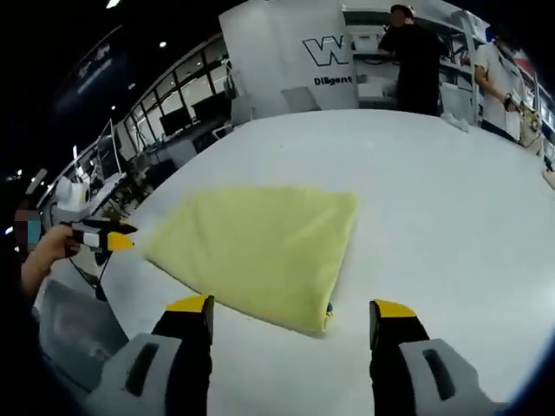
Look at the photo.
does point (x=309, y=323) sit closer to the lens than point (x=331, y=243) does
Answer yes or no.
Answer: Yes.
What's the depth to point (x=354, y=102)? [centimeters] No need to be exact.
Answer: Around 204 cm.
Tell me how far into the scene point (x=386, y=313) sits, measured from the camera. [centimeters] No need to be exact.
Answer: Around 8 cm.
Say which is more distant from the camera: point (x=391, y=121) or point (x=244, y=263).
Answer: Point (x=391, y=121).
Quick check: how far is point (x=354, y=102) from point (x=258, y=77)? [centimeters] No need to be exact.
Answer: Around 138 cm.
